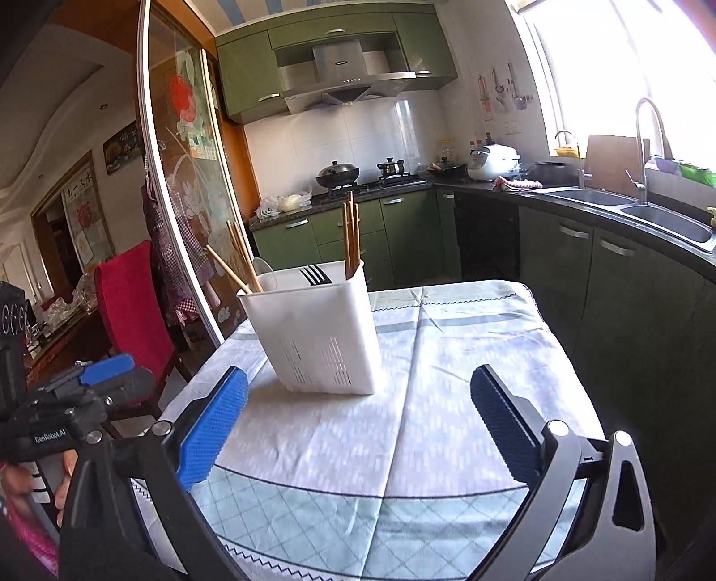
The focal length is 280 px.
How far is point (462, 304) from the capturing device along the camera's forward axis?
1.547ft

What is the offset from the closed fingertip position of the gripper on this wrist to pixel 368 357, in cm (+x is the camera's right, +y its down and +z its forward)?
(1.3, 3.4, 17.7)

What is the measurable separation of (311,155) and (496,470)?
2.352m

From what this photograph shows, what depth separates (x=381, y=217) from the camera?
1.813 meters

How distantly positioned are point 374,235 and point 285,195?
35.19 inches

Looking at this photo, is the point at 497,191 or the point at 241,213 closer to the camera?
the point at 497,191

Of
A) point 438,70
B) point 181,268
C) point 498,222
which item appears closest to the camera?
point 181,268

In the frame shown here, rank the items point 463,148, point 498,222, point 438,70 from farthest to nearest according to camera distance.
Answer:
point 463,148 > point 438,70 > point 498,222

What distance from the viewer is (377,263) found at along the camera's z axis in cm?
195.4

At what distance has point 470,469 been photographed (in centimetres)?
20.8

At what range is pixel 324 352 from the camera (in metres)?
0.312

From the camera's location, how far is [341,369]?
319mm

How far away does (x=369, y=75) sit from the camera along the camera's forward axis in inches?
57.38

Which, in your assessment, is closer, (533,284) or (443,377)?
(443,377)

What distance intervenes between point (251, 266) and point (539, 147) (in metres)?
1.758

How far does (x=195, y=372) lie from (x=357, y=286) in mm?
1951

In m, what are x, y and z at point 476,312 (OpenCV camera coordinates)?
(0.207, 0.029, 0.440)

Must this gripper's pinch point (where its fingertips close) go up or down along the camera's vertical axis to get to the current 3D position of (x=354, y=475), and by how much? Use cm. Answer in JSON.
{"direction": "down", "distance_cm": 14.5}

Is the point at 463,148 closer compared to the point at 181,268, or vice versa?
the point at 181,268

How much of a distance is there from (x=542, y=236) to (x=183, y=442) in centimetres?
111.6

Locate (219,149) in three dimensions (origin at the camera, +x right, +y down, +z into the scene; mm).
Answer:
(-849, -905, 1392)

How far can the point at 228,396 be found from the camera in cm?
9.4

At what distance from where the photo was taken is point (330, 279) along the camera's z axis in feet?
1.082

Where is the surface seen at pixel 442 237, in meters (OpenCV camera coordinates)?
(0.631, -0.422, 1.904)

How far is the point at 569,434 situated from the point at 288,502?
26.4cm

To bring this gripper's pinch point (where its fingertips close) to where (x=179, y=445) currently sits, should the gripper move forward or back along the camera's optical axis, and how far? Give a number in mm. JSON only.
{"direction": "back", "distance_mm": 68}

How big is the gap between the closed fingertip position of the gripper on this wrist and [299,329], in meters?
0.182
